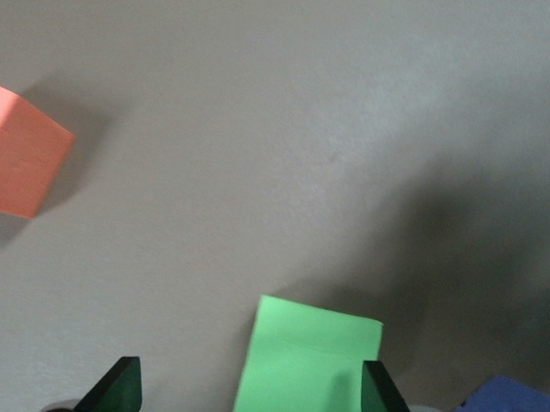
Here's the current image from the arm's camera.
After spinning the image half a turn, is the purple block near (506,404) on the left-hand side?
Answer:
Yes.
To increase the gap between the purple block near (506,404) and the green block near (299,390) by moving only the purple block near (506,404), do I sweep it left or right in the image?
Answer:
Right.
